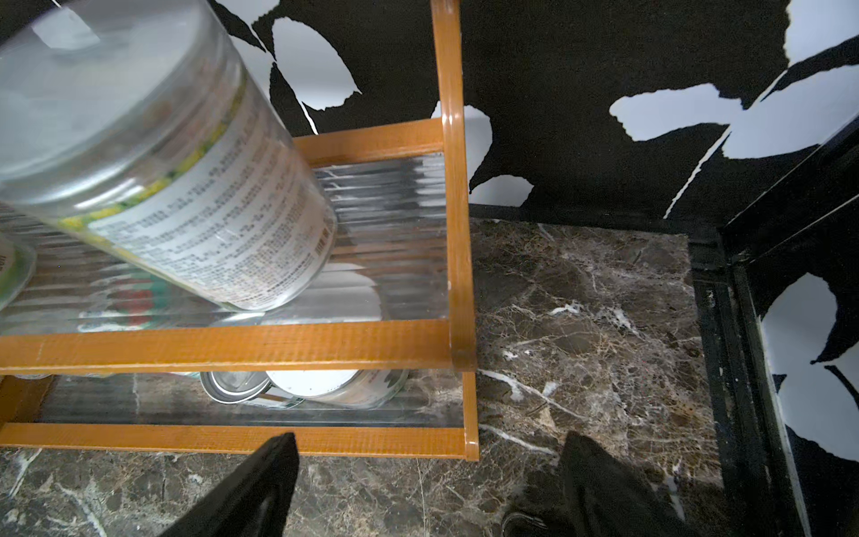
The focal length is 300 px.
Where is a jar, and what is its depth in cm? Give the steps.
Pixel: (150, 155)
Edges: (115, 255), (222, 27)
Span in the image = √((222 - 115)² + (255 - 27)²) = 252 px
True span ≈ 7.5 cm
Depth = focal length × true span / span in the image = 300 × 7.5 / 252 = 8.9 cm
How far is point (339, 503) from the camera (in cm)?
25.3
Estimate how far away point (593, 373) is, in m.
0.264
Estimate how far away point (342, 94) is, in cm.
29.0
